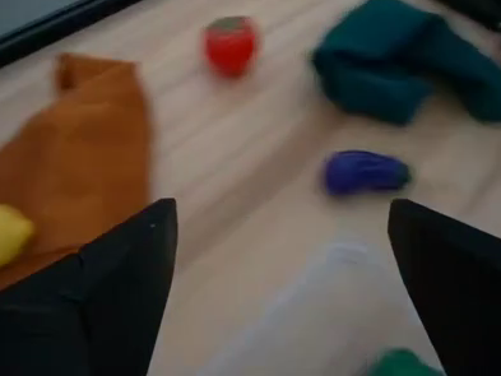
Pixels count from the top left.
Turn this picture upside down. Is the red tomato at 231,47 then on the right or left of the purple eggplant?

right

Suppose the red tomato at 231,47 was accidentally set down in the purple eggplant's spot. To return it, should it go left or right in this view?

left

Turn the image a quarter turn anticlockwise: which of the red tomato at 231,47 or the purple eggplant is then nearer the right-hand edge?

the purple eggplant

